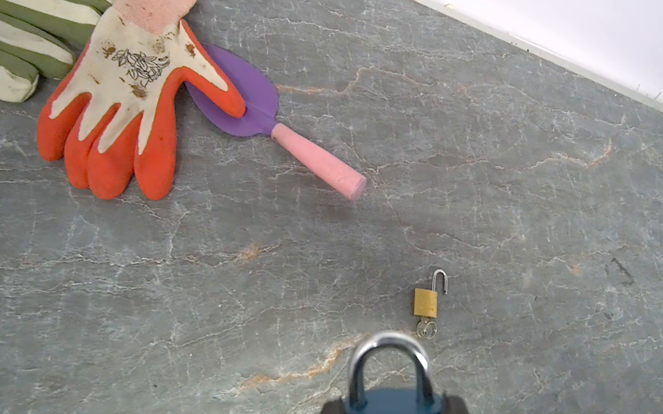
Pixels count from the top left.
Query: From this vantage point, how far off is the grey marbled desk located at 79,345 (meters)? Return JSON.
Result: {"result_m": 0.299}
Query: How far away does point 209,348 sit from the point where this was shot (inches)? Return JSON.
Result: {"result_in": 12.3}
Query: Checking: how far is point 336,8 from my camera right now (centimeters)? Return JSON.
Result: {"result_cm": 45.7}
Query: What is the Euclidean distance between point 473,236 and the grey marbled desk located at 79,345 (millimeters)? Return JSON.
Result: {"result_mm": 363}
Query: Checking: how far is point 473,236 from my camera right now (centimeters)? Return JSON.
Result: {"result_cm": 39.9}
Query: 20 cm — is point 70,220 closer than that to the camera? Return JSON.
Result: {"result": false}
